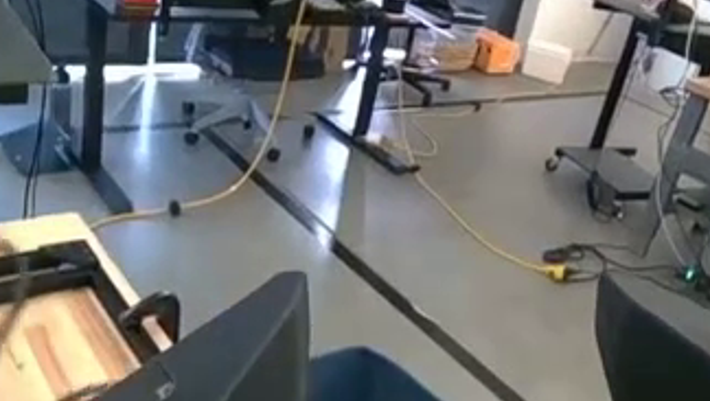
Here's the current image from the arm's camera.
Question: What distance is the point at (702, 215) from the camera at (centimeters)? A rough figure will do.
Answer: about 329 cm

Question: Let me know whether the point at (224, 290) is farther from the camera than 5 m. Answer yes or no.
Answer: no

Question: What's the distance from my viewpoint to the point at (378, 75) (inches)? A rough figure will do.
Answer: about 136 in

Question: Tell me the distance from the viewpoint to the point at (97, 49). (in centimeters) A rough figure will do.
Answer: about 273 cm

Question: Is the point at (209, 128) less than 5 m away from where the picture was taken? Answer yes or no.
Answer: yes

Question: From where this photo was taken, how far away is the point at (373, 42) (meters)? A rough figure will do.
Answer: about 3.36 m

